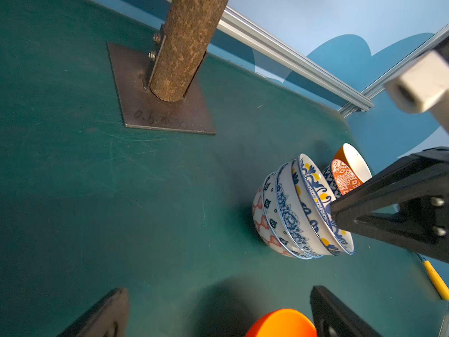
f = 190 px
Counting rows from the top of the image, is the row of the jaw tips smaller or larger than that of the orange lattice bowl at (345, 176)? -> larger
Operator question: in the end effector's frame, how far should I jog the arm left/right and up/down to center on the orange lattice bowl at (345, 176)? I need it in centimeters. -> right: 27.8, then down: 9.4
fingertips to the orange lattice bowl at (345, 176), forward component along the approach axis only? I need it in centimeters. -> 31.8
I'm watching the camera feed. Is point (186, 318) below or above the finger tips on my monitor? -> below
